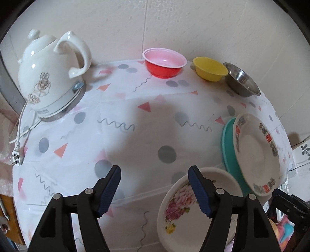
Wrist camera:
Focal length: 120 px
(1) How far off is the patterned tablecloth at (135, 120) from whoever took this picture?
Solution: 209 millimetres from the camera.
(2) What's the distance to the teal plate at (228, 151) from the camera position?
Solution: 187 millimetres from the camera.
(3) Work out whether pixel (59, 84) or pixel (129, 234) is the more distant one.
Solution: Pixel (59, 84) is the more distant one.
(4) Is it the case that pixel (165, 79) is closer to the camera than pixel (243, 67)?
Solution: Yes.
